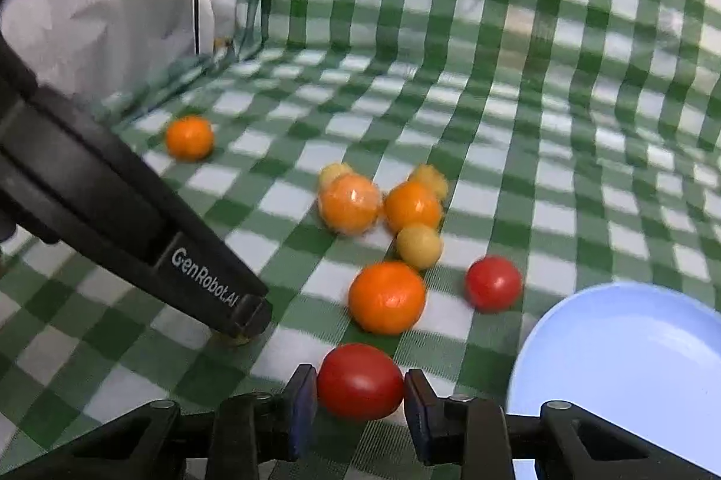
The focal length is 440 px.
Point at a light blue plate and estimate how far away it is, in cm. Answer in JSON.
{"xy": [641, 356], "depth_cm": 20.8}
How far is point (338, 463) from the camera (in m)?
0.167
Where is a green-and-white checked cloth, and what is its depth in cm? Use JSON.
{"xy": [612, 63], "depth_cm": 42.4}
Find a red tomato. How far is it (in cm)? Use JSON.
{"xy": [359, 383], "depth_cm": 13.2}
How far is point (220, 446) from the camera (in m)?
0.074
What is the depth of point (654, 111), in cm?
43.6
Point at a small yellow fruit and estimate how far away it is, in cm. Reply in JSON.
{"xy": [418, 244], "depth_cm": 25.5}
